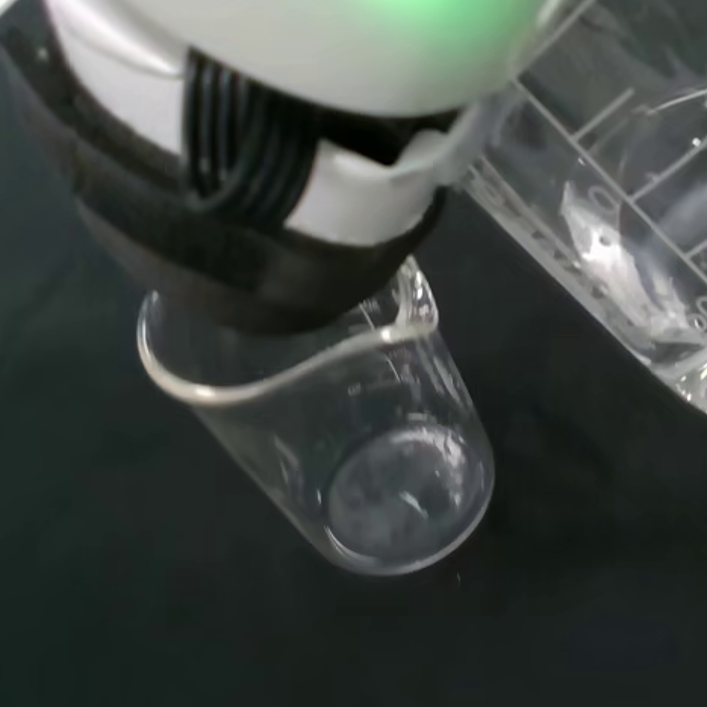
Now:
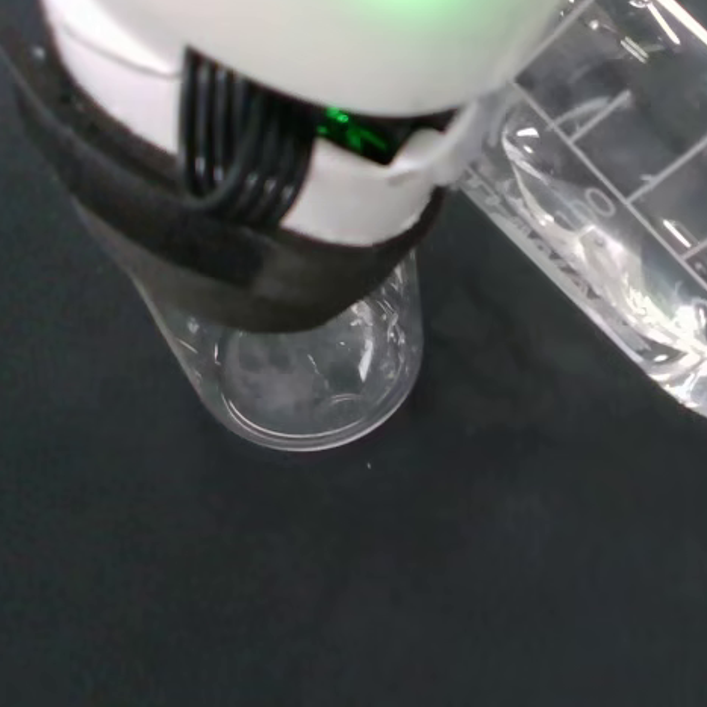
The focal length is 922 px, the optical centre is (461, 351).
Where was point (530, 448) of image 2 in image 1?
[600, 540]
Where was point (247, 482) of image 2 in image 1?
[355, 606]
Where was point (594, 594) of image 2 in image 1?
[673, 668]
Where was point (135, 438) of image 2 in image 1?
[262, 581]
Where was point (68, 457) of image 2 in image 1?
[210, 606]
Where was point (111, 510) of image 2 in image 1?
[246, 647]
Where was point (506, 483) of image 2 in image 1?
[581, 576]
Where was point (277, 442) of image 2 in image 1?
[378, 568]
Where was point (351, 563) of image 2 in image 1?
[449, 667]
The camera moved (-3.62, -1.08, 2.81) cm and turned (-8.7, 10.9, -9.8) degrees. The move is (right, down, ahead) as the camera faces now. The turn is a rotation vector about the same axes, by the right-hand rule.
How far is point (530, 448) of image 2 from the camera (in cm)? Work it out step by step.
Match in image 1: (600, 540)
Lens distortion: small
With the camera's turn undone = (600, 540) rotated by (8.7, -10.9, 9.8) degrees = (402, 402)
Shift in x = 402 - 530 = -128 px
Pixels from centre = 402 - 461 = -59 px
Depth = (focal length * move right - pixels from centre * move ahead) / shift = (922 * (-3.62) - (-59) * 2.81) / (-128) = (-3337.64 - (-165.79)) / (-128) = -3171.85 / (-128) = 24.8 cm
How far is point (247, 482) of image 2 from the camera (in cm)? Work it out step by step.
Match in image 1: (355, 606)
Lens distortion: small
With the camera's turn undone = (355, 606) rotated by (8.7, -10.9, 9.8) degrees = (146, 431)
Shift in x = 146 - 247 = -101 px
Pixels from centre = 146 - 461 = -315 px
Depth = (focal length * move right - pixels from centre * move ahead) / shift = (922 * (-3.62) - (-315) * 2.81) / (-101) = (-3337.64 - (-885.15)) / (-101) = -2452.49 / (-101) = 24.3 cm
